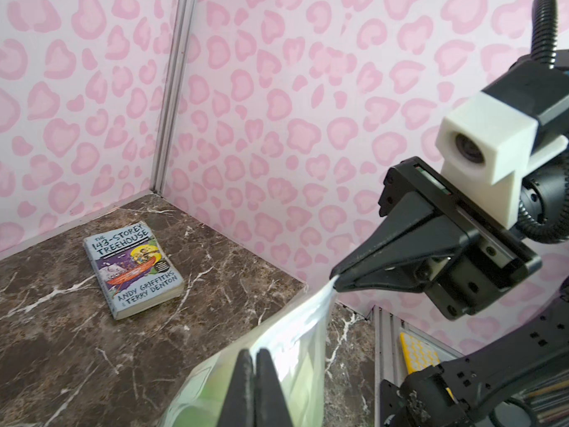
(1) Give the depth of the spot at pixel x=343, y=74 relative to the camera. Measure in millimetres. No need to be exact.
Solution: approx. 637mm
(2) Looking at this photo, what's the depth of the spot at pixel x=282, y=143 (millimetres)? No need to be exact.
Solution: approx. 725mm
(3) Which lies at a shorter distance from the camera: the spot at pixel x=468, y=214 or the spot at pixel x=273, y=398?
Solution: the spot at pixel x=273, y=398
